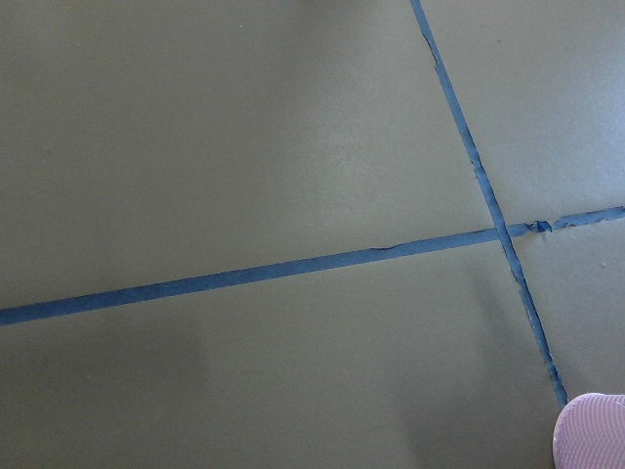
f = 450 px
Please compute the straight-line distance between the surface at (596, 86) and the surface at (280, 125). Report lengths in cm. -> Looks like 32cm.
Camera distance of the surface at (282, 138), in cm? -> Estimated at 35cm.
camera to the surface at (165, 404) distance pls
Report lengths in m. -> Estimated at 0.28m.
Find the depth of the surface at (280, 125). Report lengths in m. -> Approximately 0.36m.
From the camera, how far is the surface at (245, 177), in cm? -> Roughly 34cm from the viewpoint.
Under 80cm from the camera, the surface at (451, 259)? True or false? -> true
